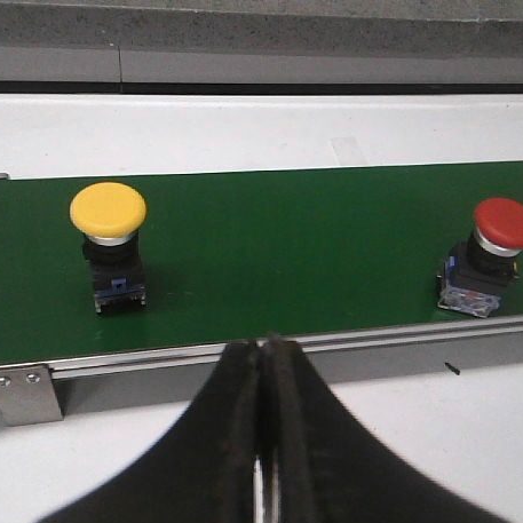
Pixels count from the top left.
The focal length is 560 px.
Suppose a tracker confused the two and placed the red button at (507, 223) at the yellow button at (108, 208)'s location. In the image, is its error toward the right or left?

Left.

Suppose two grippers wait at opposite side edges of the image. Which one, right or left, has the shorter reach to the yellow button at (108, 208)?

Left.

